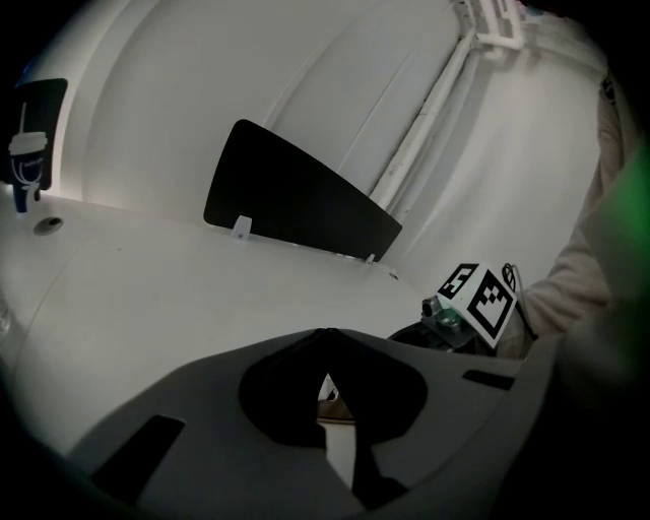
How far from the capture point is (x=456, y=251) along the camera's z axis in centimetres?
78.4

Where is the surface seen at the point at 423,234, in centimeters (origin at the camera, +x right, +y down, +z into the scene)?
(66.8, -16.8, 94.1)

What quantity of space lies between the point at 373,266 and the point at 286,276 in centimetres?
58.2

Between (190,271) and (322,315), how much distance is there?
25.8 centimetres

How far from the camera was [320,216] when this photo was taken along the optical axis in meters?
0.467

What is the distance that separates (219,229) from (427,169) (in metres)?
0.991

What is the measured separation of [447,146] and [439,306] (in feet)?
4.221

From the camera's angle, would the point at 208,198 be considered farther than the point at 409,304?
No

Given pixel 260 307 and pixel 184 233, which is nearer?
pixel 260 307

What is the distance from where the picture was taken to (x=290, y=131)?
0.374m

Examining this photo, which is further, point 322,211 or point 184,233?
point 322,211

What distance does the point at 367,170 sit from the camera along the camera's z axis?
0.606m

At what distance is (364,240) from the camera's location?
2.139ft

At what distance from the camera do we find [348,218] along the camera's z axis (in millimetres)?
532

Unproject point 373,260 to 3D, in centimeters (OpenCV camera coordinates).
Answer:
(25.8, 1.1, 80.5)

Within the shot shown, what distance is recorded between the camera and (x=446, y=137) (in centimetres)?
61.0

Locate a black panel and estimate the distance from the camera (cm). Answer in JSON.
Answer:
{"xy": [296, 198], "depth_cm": 39.0}

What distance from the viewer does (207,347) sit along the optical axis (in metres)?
0.140
